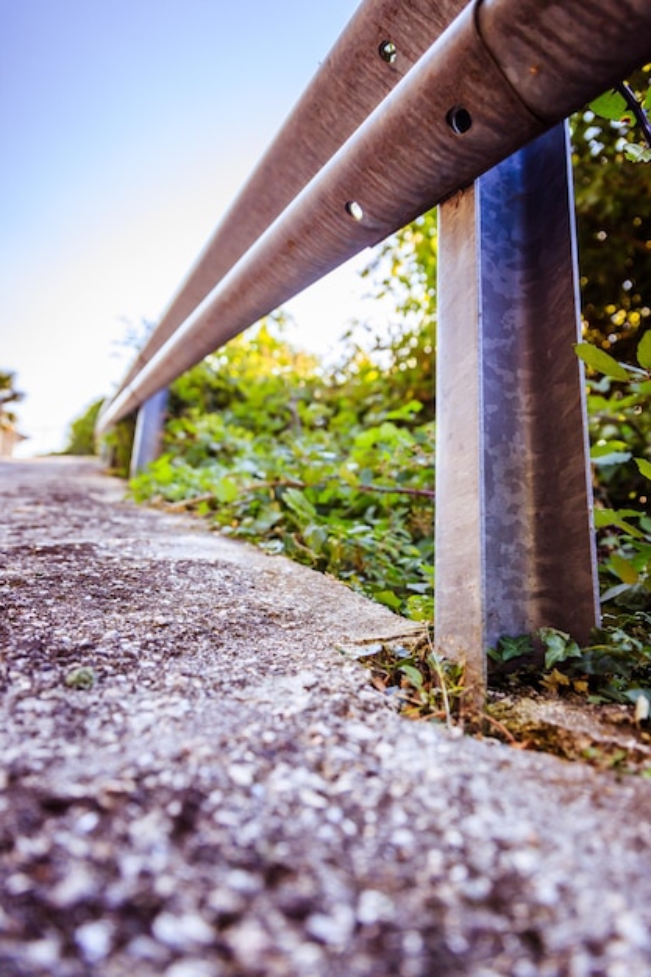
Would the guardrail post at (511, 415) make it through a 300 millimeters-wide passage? yes
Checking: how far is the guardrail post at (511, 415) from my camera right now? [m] 0.499
